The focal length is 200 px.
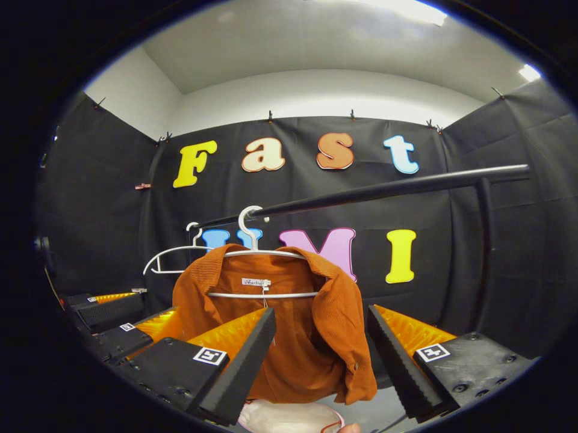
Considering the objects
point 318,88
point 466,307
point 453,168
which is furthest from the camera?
point 318,88

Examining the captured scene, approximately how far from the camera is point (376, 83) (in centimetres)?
107.5

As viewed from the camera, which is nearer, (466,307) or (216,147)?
(466,307)

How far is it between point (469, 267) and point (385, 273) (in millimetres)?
446

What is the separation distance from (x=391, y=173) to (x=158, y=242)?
3.879 ft

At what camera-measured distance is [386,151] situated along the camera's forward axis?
82.9cm

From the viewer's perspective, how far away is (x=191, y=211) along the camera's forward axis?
0.799m

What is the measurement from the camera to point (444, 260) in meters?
0.612

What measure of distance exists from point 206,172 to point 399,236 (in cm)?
91.6

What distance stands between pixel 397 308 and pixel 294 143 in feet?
3.078

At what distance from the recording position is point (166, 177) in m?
0.880

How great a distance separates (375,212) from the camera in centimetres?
71.0

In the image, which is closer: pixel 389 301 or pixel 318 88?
pixel 389 301

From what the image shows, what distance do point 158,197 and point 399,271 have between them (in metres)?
1.196

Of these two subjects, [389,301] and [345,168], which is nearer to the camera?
[389,301]

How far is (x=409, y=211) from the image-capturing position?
697mm

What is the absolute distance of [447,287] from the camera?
0.582 m

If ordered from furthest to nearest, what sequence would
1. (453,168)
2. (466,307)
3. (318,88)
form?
(318,88) > (453,168) > (466,307)

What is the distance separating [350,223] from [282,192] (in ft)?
1.008

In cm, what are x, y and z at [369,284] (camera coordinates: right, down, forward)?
(28.9, 28.5, 62.6)

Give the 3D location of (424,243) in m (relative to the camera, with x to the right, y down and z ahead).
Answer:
(0.555, 0.125, 0.647)

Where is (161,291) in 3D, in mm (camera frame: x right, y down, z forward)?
(-633, 391, 712)

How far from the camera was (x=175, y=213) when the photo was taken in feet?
2.648
